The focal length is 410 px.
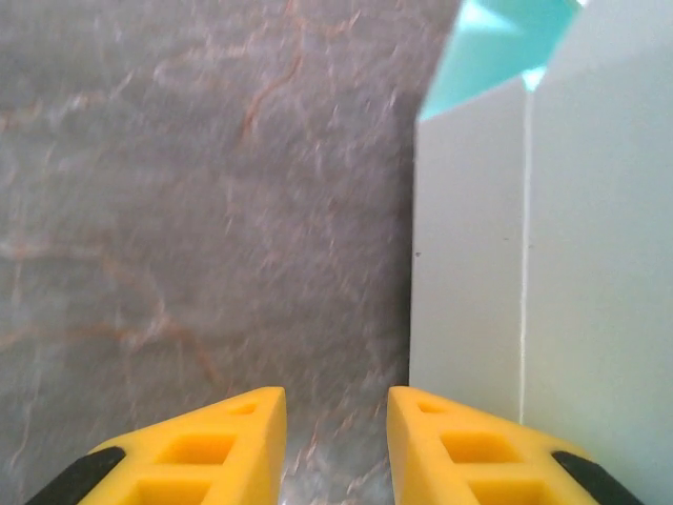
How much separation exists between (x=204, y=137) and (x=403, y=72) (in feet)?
0.217

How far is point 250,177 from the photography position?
4.22 inches

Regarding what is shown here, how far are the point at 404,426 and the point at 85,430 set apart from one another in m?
0.069

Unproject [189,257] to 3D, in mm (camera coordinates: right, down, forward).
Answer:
(-34, 1, 100)

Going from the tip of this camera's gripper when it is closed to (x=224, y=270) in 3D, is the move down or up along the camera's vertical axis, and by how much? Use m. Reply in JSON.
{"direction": "up", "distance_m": 0.030}

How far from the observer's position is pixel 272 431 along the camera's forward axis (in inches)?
3.04

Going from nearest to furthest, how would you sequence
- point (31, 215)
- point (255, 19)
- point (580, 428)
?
1. point (580, 428)
2. point (31, 215)
3. point (255, 19)

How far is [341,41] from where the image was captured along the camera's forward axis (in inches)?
4.72

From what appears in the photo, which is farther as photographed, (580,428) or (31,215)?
(31,215)

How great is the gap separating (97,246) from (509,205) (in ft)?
0.289

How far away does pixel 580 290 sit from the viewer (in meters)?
0.066

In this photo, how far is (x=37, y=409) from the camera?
86 mm

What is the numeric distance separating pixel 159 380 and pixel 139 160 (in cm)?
5.2

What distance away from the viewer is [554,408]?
0.069 meters

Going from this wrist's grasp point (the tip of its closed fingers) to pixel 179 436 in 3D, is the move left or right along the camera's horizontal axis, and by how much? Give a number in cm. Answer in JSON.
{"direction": "left", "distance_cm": 2.7}

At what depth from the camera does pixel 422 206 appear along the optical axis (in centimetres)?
10.4

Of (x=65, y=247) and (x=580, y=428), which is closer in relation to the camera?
(x=580, y=428)

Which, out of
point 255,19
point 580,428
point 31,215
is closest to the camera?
point 580,428

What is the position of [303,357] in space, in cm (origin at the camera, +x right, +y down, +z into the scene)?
(-0.8, 2.8, 11.2)

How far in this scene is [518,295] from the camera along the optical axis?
77mm

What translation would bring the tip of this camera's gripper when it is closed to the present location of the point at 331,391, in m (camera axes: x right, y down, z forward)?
(-0.001, 0.004, 0.021)

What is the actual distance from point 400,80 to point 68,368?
0.118 meters

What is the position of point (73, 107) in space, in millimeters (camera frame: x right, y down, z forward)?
(-57, -32, 91)

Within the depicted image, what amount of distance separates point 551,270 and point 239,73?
87 millimetres

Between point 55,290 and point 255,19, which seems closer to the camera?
point 55,290

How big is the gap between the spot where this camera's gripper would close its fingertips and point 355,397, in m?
0.026

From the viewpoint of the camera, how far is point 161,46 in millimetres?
99
